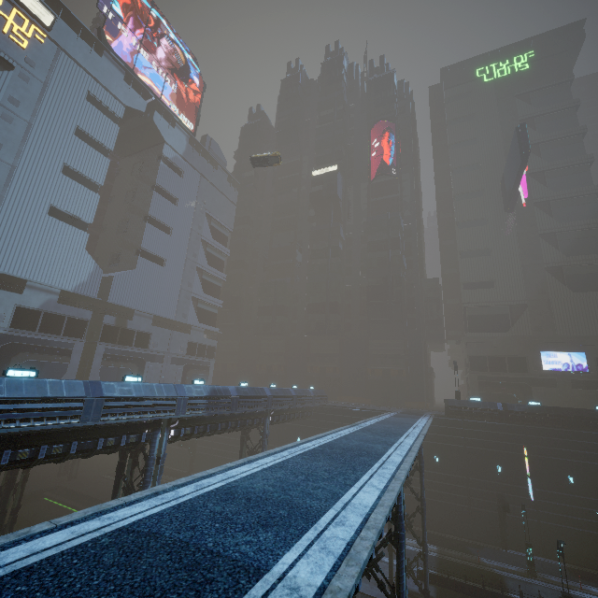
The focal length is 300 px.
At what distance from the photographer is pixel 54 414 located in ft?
45.4

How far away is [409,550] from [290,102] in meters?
92.8

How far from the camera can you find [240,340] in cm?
6881

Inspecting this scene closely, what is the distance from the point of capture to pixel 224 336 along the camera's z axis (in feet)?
234

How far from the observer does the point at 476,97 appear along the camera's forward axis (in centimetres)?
6162

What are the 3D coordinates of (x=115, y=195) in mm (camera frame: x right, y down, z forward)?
(-33773, -18992, 55000)

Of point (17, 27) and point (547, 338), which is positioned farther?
point (547, 338)

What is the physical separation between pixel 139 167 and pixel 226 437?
163ft

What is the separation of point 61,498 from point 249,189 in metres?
68.4

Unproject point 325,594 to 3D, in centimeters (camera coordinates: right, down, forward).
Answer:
(33, 370, 374)

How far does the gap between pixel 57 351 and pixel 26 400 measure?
29069mm

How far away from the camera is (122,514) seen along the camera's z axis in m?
5.56

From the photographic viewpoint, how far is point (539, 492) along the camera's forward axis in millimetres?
30406

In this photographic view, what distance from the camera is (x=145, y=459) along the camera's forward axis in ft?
62.0

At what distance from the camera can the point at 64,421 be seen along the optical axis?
14164 mm

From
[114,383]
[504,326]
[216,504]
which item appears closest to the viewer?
[216,504]

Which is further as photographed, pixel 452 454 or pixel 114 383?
pixel 452 454

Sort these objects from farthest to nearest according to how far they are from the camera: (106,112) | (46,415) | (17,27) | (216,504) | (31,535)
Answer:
(106,112) → (17,27) → (46,415) → (216,504) → (31,535)

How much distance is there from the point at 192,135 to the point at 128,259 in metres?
28.6

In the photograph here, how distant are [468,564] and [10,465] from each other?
35401 mm

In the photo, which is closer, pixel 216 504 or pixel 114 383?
pixel 216 504

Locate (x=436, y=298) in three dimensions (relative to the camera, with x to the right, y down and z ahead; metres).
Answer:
(26.16, -0.09, 56.75)

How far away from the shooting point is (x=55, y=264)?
36.7 m
